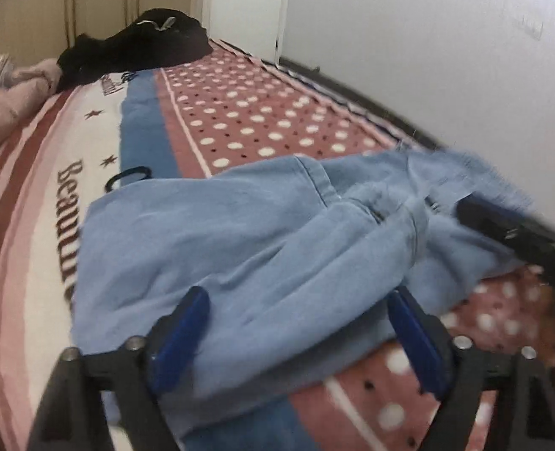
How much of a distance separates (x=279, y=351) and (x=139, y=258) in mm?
100

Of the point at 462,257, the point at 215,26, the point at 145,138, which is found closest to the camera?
the point at 462,257

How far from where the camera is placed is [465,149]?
48.54 inches

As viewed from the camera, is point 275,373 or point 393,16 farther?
point 393,16

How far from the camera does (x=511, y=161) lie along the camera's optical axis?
98.4 centimetres

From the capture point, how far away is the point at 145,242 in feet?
0.502

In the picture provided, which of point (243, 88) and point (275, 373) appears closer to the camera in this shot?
point (275, 373)

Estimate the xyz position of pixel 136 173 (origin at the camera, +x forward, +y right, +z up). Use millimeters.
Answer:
(289, -178, 63)

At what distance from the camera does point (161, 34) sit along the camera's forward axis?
57.9 cm

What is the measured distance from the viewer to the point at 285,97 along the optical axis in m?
0.446

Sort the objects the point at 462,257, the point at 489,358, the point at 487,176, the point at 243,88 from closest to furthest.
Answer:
the point at 489,358
the point at 462,257
the point at 487,176
the point at 243,88

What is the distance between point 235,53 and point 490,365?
0.931 m

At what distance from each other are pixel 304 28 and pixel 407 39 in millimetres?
1171

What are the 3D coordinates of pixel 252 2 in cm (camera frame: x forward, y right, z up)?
(185.4, -30.8, 217.6)

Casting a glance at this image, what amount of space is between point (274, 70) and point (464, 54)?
4.118ft

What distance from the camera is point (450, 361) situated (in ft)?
0.201

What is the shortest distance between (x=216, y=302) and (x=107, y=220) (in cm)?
10.7

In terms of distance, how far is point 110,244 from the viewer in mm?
152

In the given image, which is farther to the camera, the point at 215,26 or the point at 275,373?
the point at 215,26

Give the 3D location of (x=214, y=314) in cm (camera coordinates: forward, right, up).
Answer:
(12.8, -3.3, -4.7)

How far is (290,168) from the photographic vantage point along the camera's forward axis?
209 millimetres

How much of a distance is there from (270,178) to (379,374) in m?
0.168

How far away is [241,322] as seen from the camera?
0.124 m
